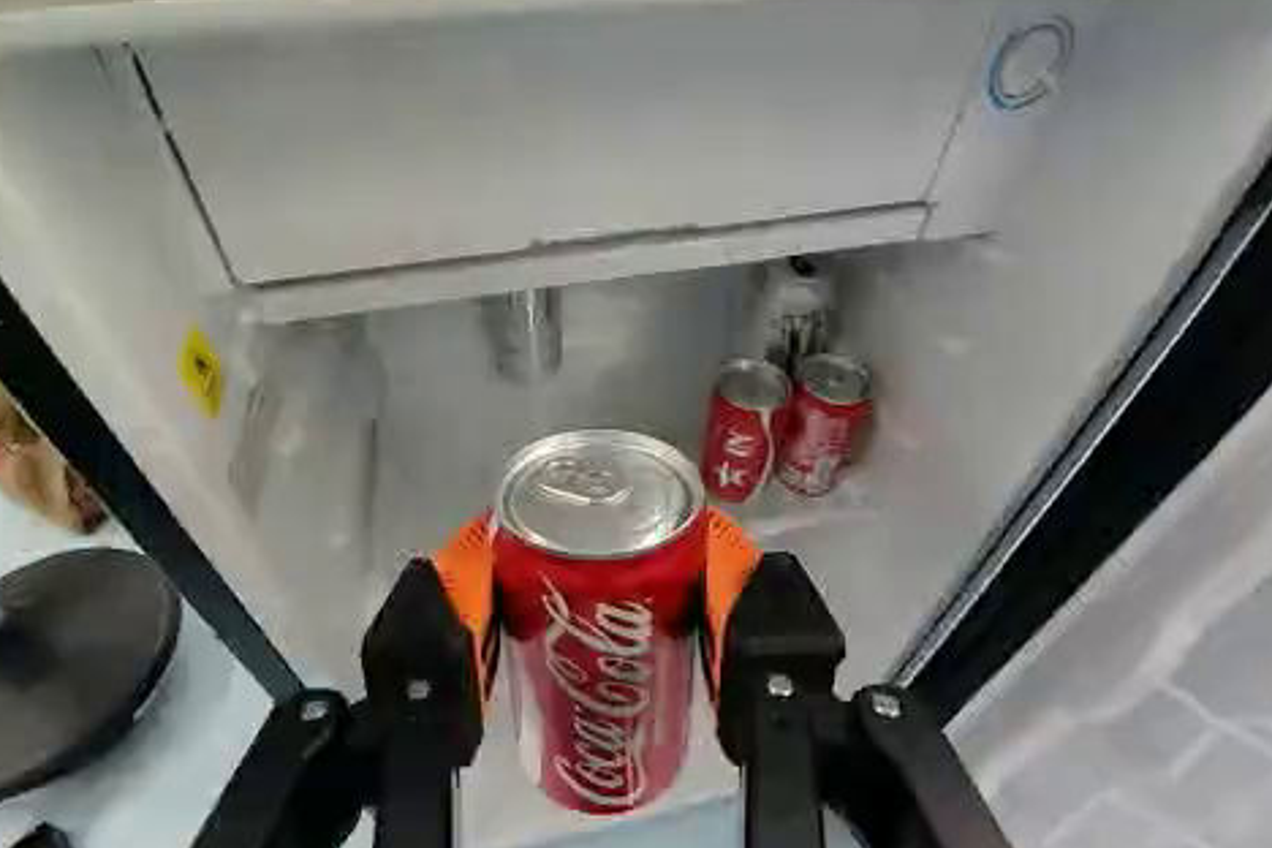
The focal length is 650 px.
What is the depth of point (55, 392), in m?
0.198
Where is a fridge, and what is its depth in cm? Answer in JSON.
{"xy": [216, 123], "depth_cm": 22.5}
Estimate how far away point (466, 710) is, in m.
0.126
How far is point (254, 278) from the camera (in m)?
0.274
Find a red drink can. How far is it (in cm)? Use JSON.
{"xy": [830, 398], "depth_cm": 45.8}
